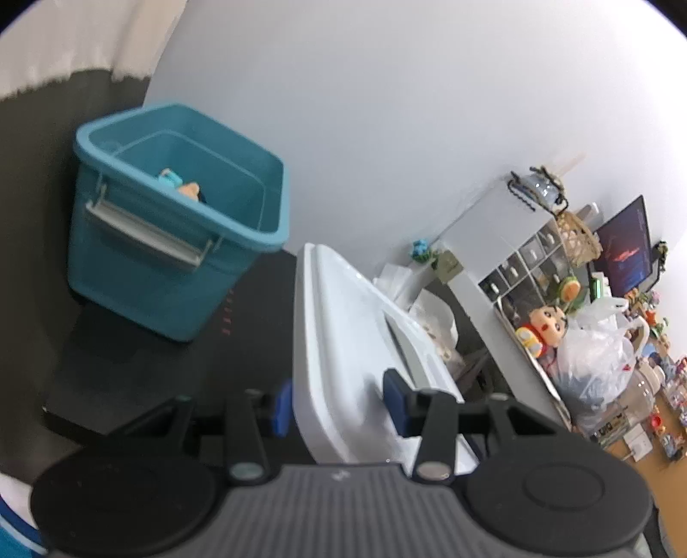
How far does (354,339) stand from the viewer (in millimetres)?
181

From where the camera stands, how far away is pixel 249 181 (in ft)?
1.372

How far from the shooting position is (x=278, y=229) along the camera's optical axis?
24.1 cm

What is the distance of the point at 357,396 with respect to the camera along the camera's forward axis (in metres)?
0.139

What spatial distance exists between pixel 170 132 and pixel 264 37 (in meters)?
0.193

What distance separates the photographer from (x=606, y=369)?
35.6cm

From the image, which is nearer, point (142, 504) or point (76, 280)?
point (142, 504)

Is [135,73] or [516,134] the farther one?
[516,134]

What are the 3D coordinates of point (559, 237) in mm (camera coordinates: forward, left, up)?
(452, -384, 118)

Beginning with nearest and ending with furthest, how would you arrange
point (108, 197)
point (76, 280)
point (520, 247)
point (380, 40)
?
point (108, 197)
point (76, 280)
point (380, 40)
point (520, 247)

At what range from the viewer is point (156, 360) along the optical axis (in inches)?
9.99

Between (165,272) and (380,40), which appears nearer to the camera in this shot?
(165,272)

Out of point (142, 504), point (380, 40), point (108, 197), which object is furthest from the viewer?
point (380, 40)

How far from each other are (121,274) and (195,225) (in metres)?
0.093

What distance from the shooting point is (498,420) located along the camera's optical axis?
7.9 centimetres

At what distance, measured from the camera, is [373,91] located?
412 mm

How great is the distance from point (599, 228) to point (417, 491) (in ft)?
2.750

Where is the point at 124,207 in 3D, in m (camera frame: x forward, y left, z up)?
(0.179, 0.151, 0.068)

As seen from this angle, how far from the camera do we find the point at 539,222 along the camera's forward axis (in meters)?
0.442

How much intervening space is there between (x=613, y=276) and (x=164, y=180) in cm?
91.0

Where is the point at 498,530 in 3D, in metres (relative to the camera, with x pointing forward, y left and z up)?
(0.040, -0.028, -0.040)

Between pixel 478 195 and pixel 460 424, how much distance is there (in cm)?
57.7

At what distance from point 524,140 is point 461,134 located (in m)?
0.148
